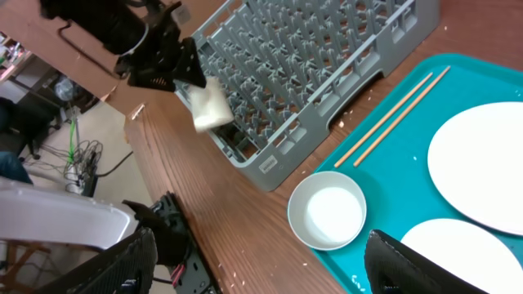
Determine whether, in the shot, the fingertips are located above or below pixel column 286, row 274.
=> above
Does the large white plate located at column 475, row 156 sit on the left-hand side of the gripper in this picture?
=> no
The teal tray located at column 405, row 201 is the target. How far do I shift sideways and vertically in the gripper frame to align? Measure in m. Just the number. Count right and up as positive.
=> [+0.22, -0.17]
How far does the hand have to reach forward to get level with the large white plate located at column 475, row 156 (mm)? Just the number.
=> 266
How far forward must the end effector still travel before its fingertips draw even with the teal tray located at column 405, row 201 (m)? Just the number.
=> 0.25
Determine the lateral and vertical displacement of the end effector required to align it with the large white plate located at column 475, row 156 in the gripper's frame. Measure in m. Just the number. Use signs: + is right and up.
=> [+0.31, -0.10]
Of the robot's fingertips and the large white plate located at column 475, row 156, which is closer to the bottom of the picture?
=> the robot's fingertips
